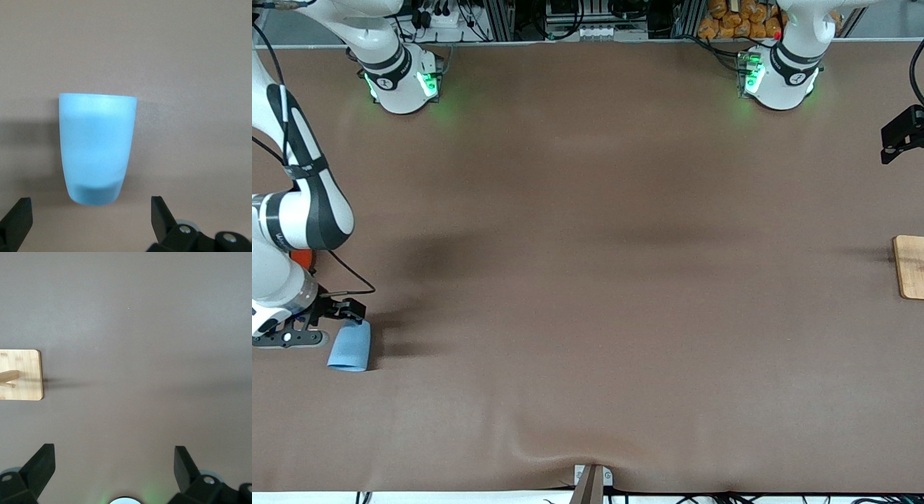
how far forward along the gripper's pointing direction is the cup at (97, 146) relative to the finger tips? 2.1 centimetres.
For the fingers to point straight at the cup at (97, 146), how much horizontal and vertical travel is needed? Right by 0.4 centimetres, then up by 4.0 centimetres.
